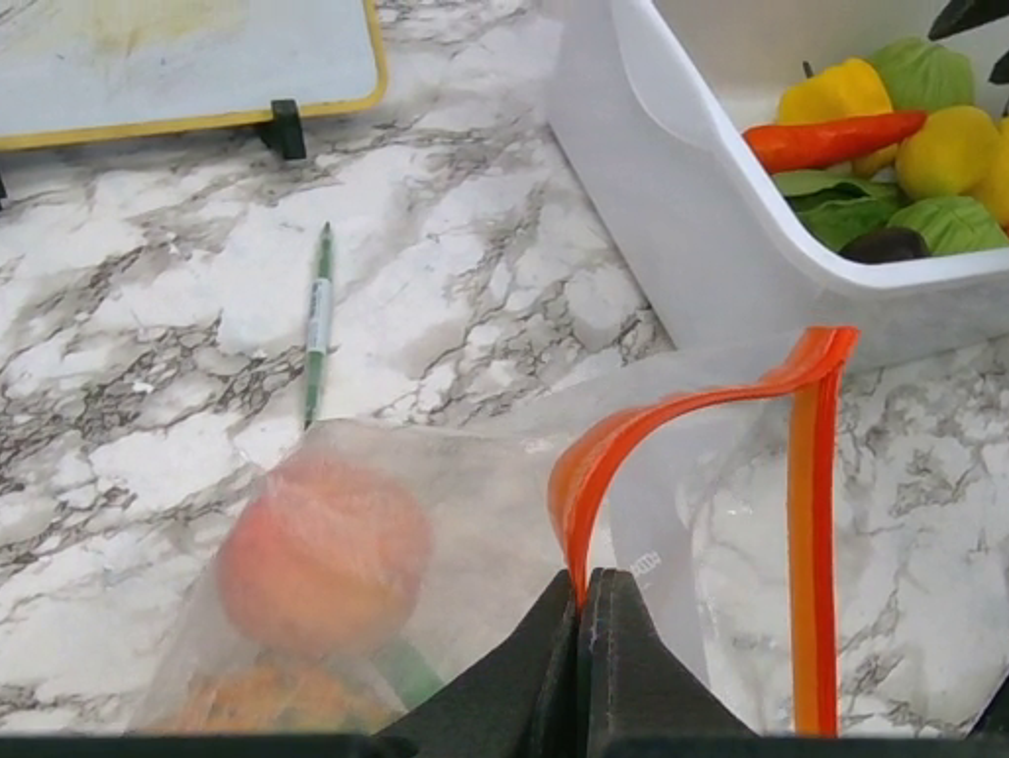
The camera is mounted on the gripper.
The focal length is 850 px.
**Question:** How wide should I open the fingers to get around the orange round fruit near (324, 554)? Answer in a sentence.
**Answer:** The span of the orange round fruit near (324, 554) from edge to edge is 8.5 cm.

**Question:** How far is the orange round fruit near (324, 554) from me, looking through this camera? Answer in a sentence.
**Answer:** The orange round fruit near (324, 554) has a depth from the camera of 36.5 cm.

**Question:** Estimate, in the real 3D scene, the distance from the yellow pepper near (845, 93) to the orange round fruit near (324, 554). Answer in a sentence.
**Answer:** As the crow flies, the yellow pepper near (845, 93) to the orange round fruit near (324, 554) is 50.3 cm.

